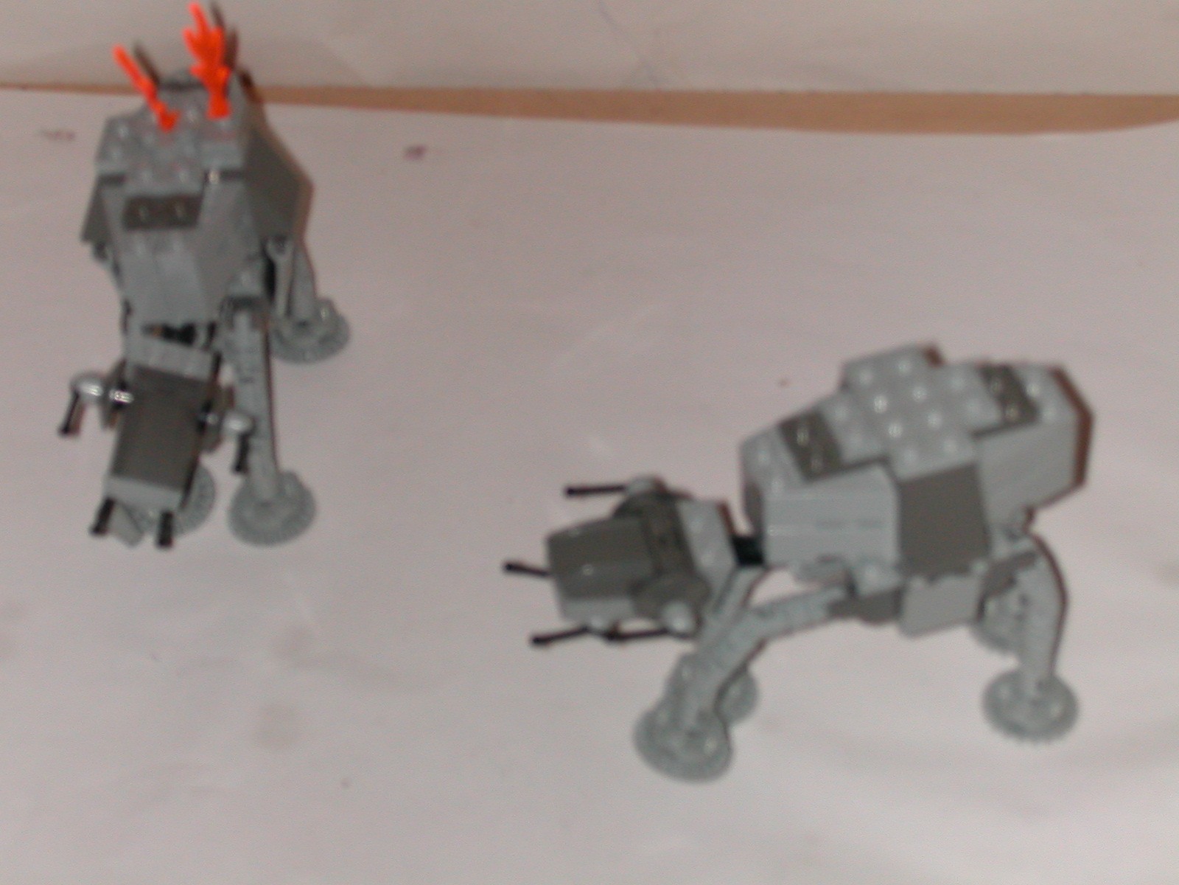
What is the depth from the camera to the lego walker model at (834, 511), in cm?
52.6
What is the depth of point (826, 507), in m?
0.503
